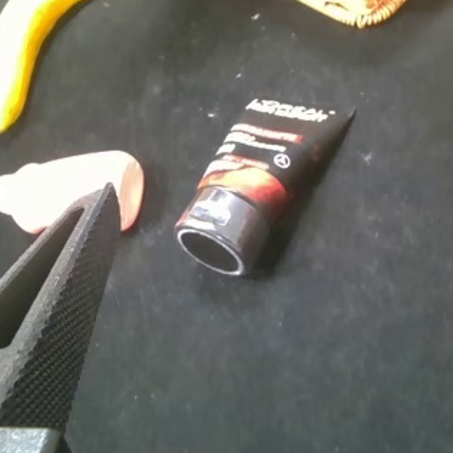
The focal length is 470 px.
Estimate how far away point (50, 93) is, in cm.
39.6
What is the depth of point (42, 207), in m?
0.315
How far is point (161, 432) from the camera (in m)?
0.256
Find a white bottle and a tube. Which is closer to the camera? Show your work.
White bottle: pixel (35, 192), depth: about 31.7 cm
Tube: pixel (283, 135), depth: about 28.0 cm
Comparison: 28.0 < 31.7
Closer: tube
